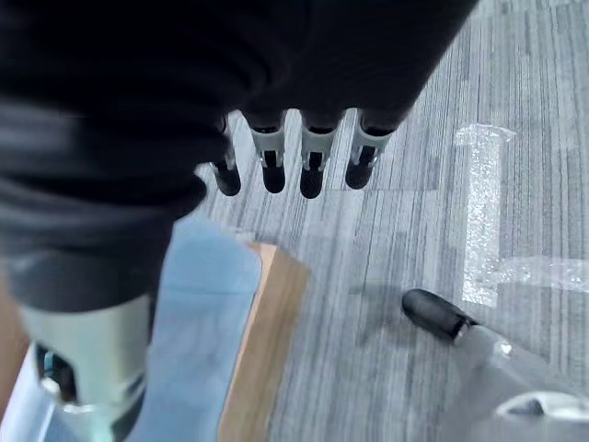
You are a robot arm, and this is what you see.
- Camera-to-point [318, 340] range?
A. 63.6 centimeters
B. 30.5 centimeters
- A
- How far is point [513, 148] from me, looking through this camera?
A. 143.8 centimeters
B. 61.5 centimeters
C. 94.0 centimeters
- B
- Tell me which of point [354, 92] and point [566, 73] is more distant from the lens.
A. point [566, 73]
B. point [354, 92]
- A
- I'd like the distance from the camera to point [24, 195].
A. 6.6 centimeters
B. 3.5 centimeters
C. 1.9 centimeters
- A
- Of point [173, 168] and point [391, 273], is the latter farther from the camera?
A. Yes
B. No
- A
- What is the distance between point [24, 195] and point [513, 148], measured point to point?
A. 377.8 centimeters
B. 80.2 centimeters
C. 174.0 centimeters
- B
